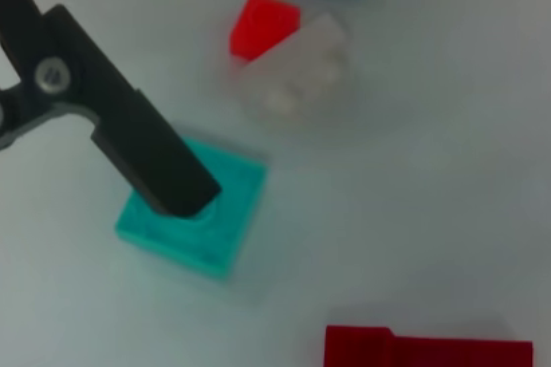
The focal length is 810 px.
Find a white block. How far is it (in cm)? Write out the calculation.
Pixel: (300, 67)
Opposite edges: (247, 107), (346, 37)
Apparent size = √((346 - 247)² + (107 - 37)²) = 121 px
Real size ≈ 3.2 cm
Distance = focal length · real size / apparent size = 810 · 3.2 / 121 = 21.4 cm
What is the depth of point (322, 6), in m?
0.24
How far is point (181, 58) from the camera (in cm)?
24.1
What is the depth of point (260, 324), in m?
0.22
